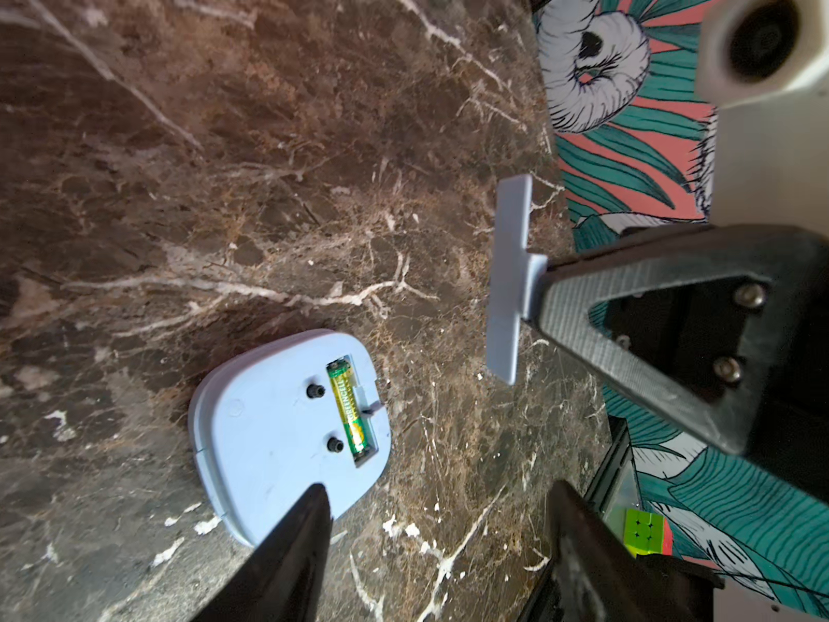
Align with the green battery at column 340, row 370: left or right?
left
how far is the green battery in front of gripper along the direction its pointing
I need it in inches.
4 in
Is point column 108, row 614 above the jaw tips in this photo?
no
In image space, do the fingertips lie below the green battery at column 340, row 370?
yes
